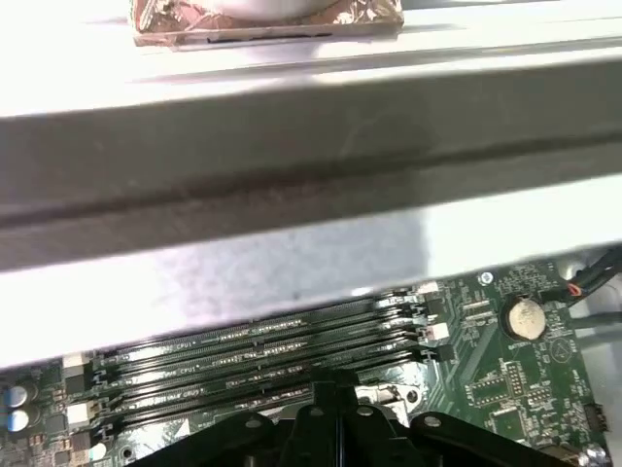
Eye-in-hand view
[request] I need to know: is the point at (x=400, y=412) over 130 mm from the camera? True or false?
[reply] True.
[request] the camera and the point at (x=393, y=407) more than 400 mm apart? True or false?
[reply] False.
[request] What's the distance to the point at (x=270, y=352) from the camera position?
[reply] Roughly 174 mm from the viewpoint.
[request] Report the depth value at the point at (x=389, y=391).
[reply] 178 mm from the camera.
